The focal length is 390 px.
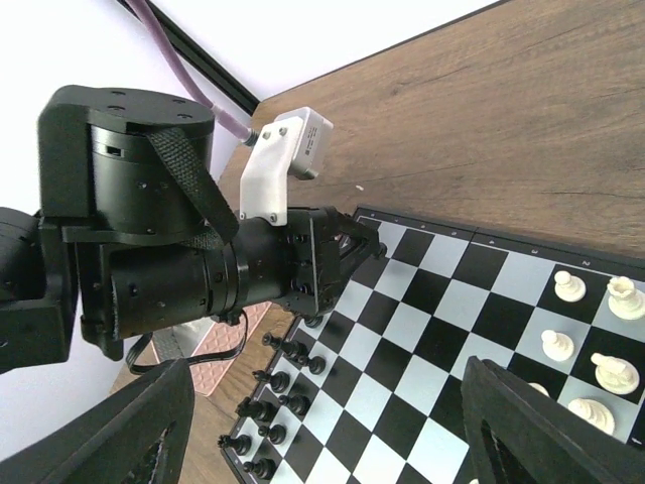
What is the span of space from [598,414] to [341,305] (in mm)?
207

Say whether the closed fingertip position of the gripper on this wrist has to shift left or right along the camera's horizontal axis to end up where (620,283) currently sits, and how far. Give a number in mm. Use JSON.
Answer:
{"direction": "right", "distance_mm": 152}

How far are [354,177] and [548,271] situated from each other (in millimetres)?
260

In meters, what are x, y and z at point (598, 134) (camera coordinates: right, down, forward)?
(0.208, -0.080, 0.292)

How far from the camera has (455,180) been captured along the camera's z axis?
36.3cm

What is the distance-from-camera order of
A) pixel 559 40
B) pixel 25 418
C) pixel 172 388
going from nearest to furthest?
pixel 172 388 < pixel 559 40 < pixel 25 418

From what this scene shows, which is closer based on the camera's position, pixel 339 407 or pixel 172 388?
pixel 172 388

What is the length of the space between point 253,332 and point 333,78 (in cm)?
42.4

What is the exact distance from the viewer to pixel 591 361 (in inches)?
8.44

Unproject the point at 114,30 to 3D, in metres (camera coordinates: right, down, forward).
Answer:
(-0.361, -0.369, 0.680)

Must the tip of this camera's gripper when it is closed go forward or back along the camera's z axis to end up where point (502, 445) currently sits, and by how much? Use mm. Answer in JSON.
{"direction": "back", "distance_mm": 18}

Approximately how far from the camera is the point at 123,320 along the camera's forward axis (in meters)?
0.190

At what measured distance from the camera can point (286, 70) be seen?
732 mm

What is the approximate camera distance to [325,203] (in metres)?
0.484

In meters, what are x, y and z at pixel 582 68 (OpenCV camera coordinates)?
(0.222, -0.147, 0.330)

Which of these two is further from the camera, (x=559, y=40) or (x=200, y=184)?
(x=559, y=40)

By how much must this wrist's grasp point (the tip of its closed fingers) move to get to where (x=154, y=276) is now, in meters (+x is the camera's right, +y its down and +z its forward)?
(-0.084, -0.017, 0.101)

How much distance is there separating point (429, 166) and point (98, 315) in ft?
1.041

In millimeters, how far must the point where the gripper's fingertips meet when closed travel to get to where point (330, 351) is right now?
255

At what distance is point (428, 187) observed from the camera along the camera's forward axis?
15.01 inches

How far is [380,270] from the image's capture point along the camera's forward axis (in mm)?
348

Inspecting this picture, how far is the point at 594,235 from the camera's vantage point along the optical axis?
0.853 ft

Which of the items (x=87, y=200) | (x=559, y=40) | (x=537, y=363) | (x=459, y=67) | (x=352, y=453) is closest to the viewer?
(x=87, y=200)

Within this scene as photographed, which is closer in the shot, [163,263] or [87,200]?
[87,200]

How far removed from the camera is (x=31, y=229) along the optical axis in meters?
0.196

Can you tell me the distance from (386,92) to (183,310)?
16.26 inches

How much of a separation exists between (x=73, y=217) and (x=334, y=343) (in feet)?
0.764
